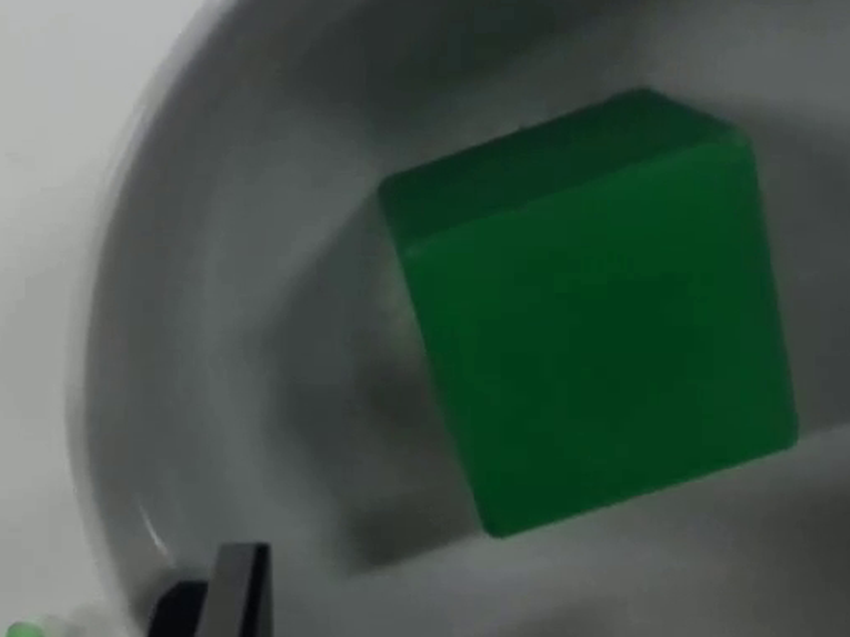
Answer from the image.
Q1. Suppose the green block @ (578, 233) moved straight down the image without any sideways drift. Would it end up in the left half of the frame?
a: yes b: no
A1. b

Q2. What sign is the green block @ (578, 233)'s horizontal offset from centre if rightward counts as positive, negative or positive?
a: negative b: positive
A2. b

